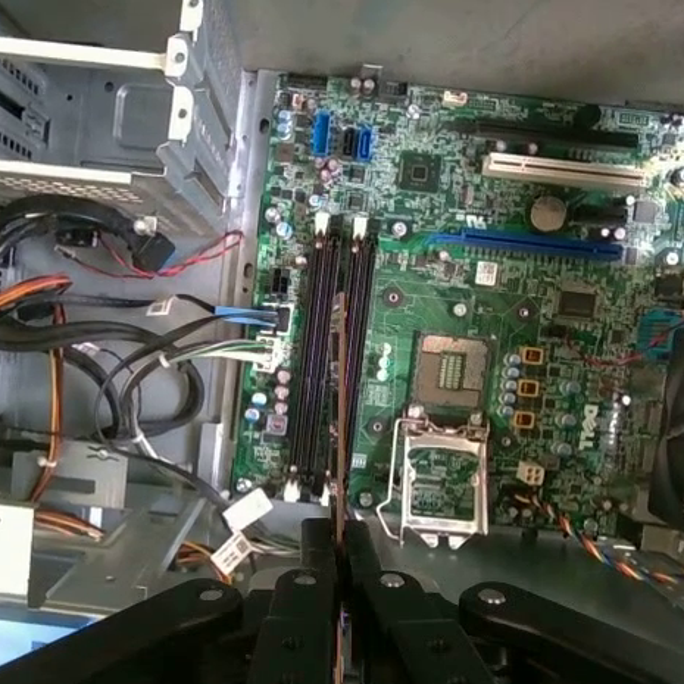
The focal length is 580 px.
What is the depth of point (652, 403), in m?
0.330
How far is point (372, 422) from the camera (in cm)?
33.5
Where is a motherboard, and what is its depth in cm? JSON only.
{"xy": [490, 243], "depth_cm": 32.7}
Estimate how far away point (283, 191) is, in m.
0.328
